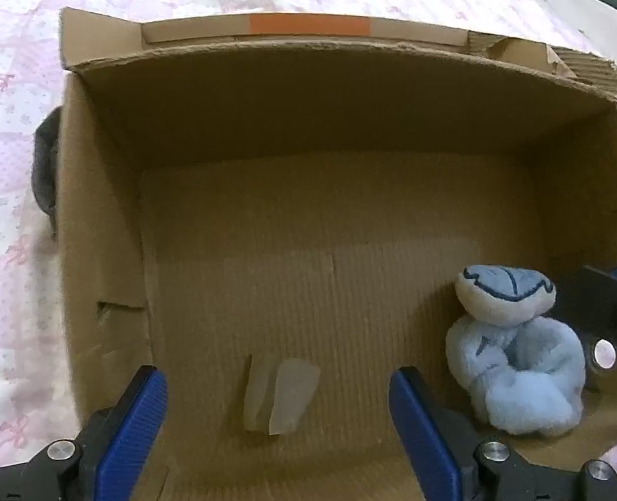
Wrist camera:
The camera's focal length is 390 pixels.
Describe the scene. An open cardboard box is seen from above, with a soft blue and cream plush item near its right side and a small pale, translucent-looking piece lying on the bottom. Black gripper fingers with blue pads reach in from the lower edge. Patterned fabric is visible around the box.
Okay, how far behind the spot at pixel 97,235 does the spot at pixel 596,397 sit? [cm] roughly 6.5 cm
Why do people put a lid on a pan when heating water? A lid keeps the heat in, so the water boils sooner.
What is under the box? The box rests on a pale fabric with a pink pattern.
From the camera's viewpoint, is the spot at pixel 331,473 closer in than the spot at pixel 530,128? Yes or no? yes
In the actual world, the small pale scrap at 280,398 is how far from the spot at pixel 530,128? [cm] roughly 21.4 cm
Determine whether the spot at pixel 470,459 is positioned at a distance of less than 4.3 cm from the camera. Yes or no? no
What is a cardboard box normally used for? Storing or shipping things.
